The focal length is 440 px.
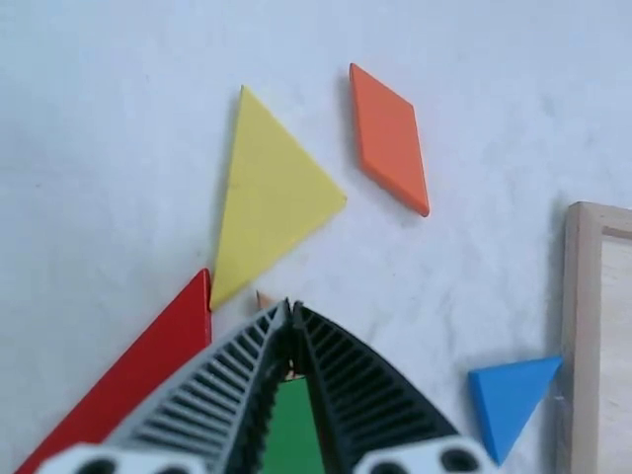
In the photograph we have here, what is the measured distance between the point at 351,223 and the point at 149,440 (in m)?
0.11

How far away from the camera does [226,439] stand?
81 millimetres

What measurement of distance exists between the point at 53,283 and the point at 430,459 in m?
0.15

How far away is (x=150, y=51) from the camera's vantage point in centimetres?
19.4

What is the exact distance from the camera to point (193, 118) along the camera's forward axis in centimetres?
18.5

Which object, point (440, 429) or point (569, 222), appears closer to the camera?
point (440, 429)

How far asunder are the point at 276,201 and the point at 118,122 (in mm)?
76

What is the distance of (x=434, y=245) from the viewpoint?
17.3 cm

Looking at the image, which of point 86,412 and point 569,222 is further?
point 569,222

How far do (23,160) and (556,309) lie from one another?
0.705 feet

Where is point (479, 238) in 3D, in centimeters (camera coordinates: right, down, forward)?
(6.4, 0.0, 17.5)

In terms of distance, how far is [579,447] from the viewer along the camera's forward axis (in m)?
0.15

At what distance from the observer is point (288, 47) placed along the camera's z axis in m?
0.20

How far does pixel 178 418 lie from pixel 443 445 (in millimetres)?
48

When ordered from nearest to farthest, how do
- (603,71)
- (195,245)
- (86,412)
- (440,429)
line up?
1. (440,429)
2. (86,412)
3. (195,245)
4. (603,71)

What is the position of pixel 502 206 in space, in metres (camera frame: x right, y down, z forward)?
(0.074, -0.012, 0.179)

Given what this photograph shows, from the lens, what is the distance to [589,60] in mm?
199

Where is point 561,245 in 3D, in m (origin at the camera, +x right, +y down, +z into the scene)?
(0.095, 0.003, 0.175)

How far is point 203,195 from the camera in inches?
6.93

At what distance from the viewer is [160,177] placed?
17.8 centimetres

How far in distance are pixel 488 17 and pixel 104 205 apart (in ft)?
0.61

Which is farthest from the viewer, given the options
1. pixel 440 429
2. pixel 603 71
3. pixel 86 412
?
pixel 603 71
